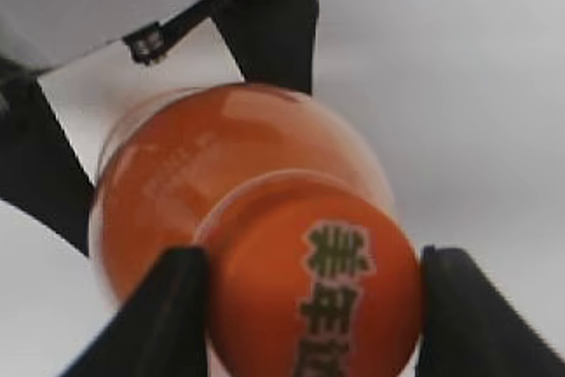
**Question:** Tell me the distance from the viewpoint to the orange cap @ (316, 299).
**Answer:** 4.2 in

**Question:** Homework: in the wrist camera image, how far above or below the gripper axis is the orange cap @ (316, 299)?
**Answer:** up: 0.4 in

